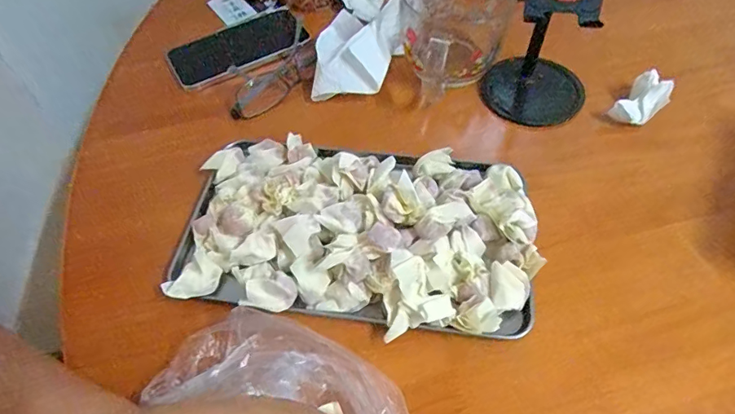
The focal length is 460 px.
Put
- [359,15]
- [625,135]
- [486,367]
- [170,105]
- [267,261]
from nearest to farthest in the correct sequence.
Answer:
[486,367], [267,261], [625,135], [170,105], [359,15]

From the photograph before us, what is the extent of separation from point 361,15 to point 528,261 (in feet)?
1.208

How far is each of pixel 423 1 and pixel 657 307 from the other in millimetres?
359

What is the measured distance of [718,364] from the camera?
0.987ft

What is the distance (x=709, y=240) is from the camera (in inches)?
14.07

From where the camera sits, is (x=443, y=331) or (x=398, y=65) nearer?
(x=443, y=331)

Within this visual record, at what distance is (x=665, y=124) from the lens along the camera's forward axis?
429mm

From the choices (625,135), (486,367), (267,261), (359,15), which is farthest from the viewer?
(359,15)

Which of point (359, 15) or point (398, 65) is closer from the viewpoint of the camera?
point (398, 65)

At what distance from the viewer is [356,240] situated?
0.339 meters

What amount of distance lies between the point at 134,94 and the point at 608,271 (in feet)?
1.610

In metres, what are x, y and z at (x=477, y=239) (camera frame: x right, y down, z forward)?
(0.081, 0.024, 0.338)

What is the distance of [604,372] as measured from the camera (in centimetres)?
30.1

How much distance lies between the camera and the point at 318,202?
0.347 m

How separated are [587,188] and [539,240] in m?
0.081

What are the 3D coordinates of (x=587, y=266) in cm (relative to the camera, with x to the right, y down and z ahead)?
(16.8, 4.5, 34.8)

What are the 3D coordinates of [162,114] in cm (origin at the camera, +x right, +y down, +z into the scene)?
(-20.8, -9.4, 46.8)

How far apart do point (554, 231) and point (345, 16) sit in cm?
34.2

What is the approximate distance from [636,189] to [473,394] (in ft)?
0.767

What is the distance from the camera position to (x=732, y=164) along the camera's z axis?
0.396 meters

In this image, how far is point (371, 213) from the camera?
13.66 inches

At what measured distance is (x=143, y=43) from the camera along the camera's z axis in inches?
22.39

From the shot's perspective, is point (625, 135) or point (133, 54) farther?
point (133, 54)
